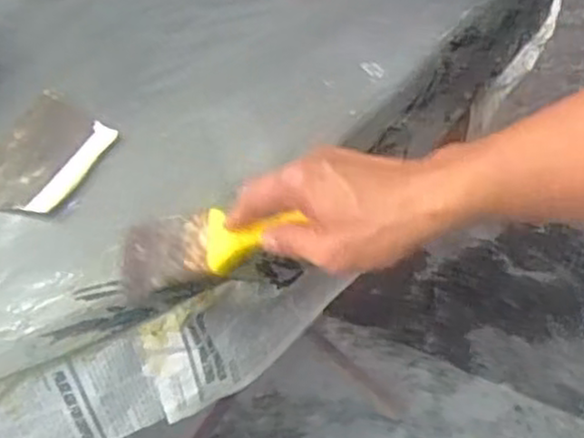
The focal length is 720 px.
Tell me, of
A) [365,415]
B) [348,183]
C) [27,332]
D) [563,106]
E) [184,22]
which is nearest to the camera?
[563,106]

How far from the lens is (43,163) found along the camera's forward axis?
2.023 feet

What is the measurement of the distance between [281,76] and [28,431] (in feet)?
1.19

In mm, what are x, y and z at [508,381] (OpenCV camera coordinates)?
(447, 335, 1443)

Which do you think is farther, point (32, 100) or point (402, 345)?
point (402, 345)

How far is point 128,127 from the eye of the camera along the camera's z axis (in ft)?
2.06

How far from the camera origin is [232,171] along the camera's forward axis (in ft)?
2.04

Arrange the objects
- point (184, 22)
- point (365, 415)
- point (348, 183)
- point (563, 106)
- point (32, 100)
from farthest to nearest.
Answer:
point (365, 415)
point (184, 22)
point (32, 100)
point (348, 183)
point (563, 106)

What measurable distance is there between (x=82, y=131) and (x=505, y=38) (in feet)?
1.57

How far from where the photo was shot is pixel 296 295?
2.238 feet

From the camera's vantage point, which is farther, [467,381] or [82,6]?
[467,381]

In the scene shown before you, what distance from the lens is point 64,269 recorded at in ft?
1.84

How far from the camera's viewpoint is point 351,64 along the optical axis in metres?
0.69

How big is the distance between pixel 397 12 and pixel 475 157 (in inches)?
15.16

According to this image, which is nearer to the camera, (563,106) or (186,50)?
(563,106)

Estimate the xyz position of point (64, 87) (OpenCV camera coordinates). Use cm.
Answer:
(-20.0, -11.6, 68.5)

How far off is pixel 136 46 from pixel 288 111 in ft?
0.56

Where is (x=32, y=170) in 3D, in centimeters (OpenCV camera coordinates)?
(-20.6, -3.8, 61.3)

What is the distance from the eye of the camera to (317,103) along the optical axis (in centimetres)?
66.0

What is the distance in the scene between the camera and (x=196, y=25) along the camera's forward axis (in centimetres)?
74.6

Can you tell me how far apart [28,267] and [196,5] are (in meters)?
0.35

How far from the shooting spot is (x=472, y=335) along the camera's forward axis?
1.55m

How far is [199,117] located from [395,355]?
1.02 metres
